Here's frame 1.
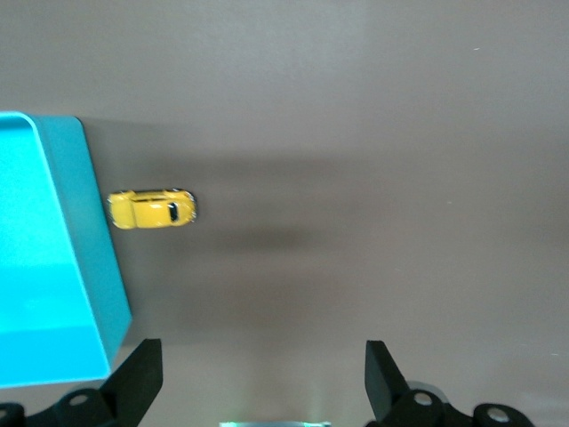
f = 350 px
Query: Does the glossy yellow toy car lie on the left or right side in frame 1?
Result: Left
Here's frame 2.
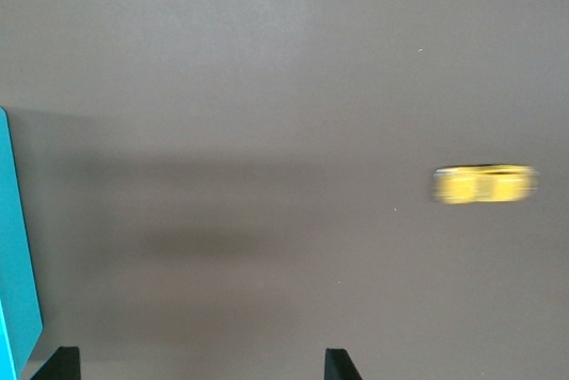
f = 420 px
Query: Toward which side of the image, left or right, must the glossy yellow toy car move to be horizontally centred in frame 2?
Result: Left
